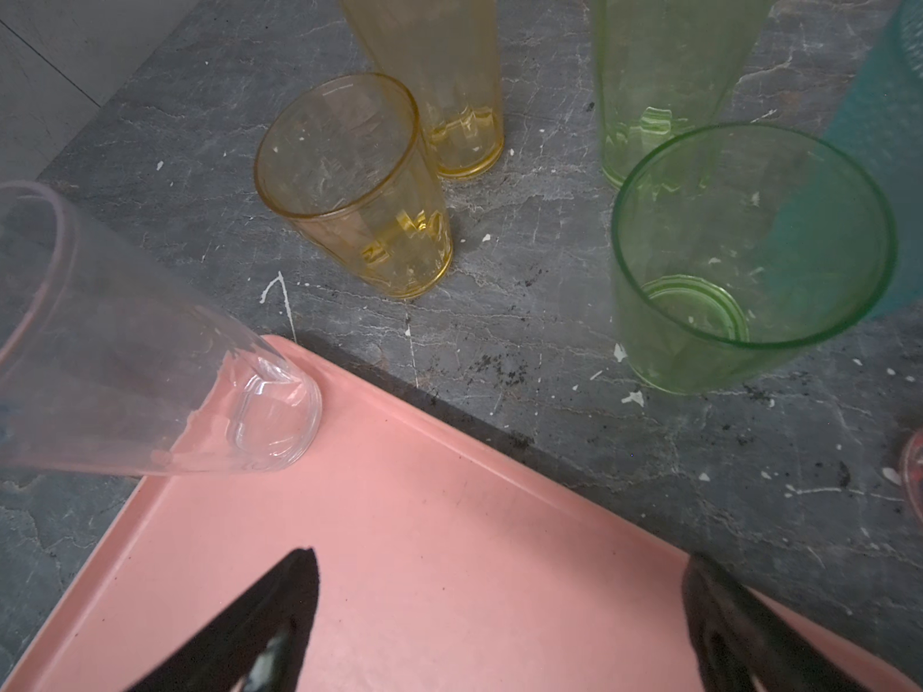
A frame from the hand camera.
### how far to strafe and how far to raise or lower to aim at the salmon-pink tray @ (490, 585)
left: 2 millimeters; down: 90 millimeters

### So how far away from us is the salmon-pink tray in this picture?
around 183 millimeters

